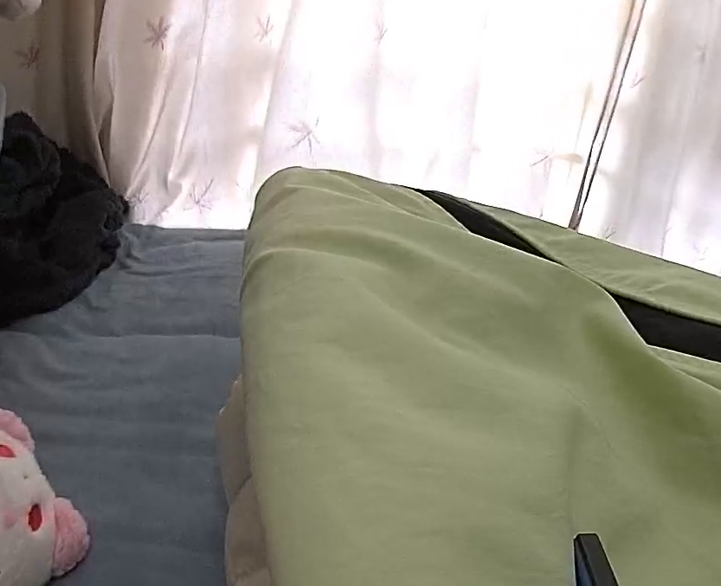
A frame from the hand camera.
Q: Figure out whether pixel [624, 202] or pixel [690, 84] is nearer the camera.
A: pixel [690, 84]
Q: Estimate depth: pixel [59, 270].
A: 0.786 metres
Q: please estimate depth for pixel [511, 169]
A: 1.056 metres
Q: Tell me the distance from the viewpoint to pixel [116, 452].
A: 0.503 metres
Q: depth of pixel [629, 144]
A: 0.997 metres
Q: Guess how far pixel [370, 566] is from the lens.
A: 0.076 metres
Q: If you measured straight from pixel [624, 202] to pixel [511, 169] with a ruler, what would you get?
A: 0.270 metres
